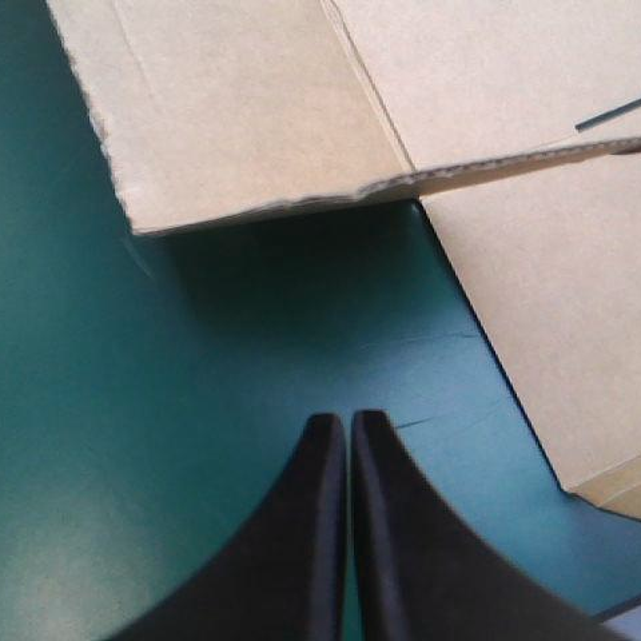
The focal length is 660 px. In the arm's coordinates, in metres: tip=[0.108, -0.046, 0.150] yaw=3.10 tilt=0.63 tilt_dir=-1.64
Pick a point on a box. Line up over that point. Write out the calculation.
Box: pixel (614, 267)
Spot straight below the gripper: (344, 463)
Offset right in the image ≈ 0.088 m
Offset up in the image ≈ 0.059 m
Image right, in the arm's axes = (cos(yaw), sin(yaw)) = (cos(3.10), sin(3.10)) = (-0.999, 0.042)
Image up, in the arm's axes = (-sin(yaw), cos(yaw)) = (-0.042, -0.999)
Move = offset right × image right + offset up × image up = 0.088 × (-0.999, 0.042) + 0.059 × (-0.042, -0.999) = (-0.090, -0.055) m
Goal = tip + move = (0.108, -0.046) + (-0.090, -0.055) = (0.018, -0.101) m
Distance to move = √((-0.090)² + (-0.055)²) = 0.105 m
Lined up before moving (within 0.02 m)? 0.105 ≥ 0.02, so no
